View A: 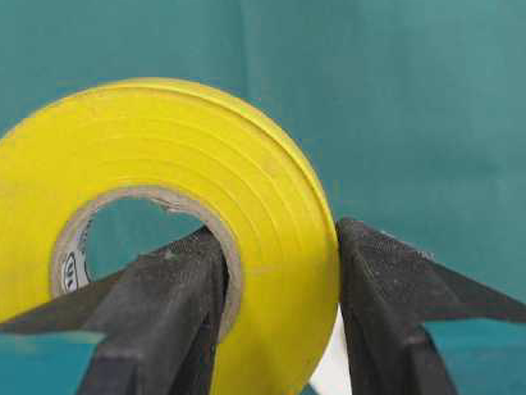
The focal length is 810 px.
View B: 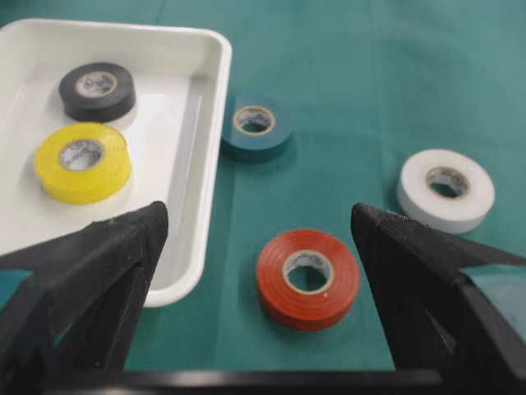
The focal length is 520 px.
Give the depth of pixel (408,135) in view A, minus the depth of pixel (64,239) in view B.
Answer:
25.6cm
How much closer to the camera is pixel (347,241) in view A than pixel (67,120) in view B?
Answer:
33.6cm
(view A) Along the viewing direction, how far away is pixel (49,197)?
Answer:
14.7cm
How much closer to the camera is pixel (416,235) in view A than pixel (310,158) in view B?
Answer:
8.8cm
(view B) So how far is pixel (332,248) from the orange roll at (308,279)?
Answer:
2.9cm
